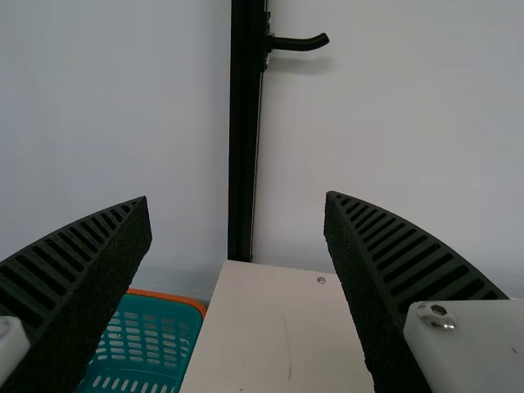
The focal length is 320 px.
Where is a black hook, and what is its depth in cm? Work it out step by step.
Location: (300, 43)
Edges: (268, 43), (329, 41)
Apparent size = √((329 - 268)² + (43 - 41)²) = 61 px
Real size ≈ 7.8 cm
Distance from the camera = focal length · real size / apparent size = 320 · 7.8 / 61 = 40.9 cm
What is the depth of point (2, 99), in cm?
50.3
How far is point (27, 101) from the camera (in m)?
0.50
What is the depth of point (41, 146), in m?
0.54
